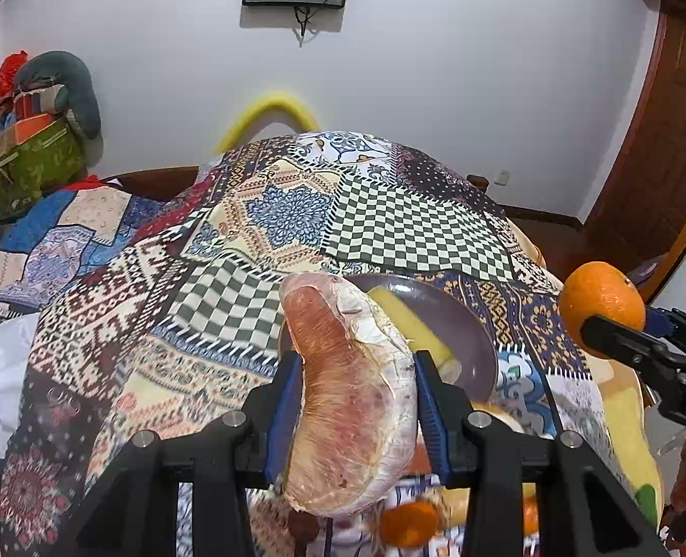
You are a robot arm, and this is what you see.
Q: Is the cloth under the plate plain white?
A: No, it has a colorful patchwork pattern.
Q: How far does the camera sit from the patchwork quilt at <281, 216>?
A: 41.4 cm.
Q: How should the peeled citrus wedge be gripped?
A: Gently, to avoid crushing it
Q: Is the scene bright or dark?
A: Bright
